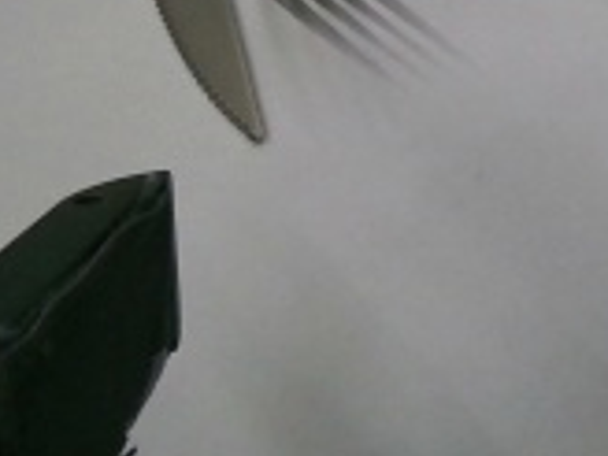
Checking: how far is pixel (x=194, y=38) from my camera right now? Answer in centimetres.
18.9 centimetres.

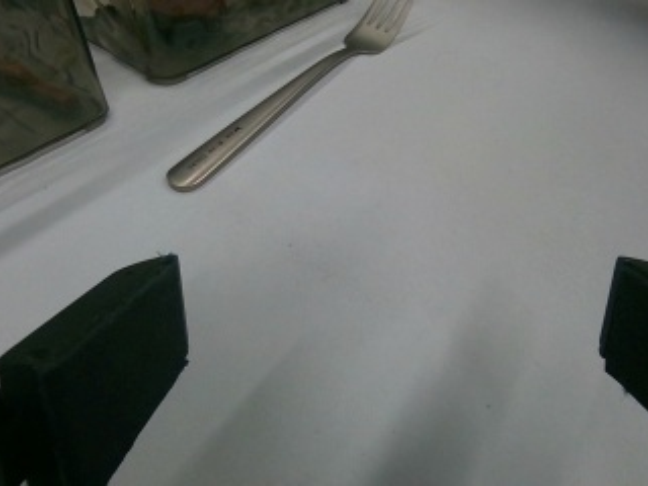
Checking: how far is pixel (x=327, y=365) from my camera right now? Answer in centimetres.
12.9 centimetres.

